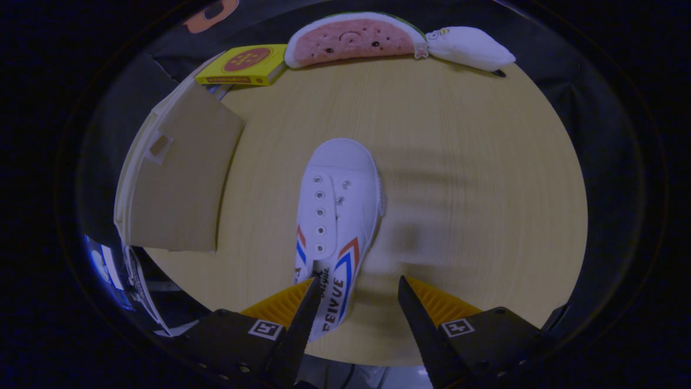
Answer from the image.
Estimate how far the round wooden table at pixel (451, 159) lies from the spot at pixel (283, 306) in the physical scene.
approximately 228 mm
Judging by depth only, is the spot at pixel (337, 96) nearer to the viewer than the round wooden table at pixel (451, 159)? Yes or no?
no
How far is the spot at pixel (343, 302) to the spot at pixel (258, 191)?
approximately 189 mm
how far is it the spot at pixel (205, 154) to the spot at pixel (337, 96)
approximately 227 mm
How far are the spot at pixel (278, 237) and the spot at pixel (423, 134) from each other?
approximately 228 mm
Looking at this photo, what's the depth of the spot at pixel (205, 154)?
approximately 216 mm
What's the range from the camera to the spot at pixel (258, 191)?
approximately 239 mm
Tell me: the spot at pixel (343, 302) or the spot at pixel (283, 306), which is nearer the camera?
the spot at pixel (283, 306)
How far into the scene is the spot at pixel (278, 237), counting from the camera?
approximately 210 mm
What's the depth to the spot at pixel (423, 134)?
approximately 211 mm
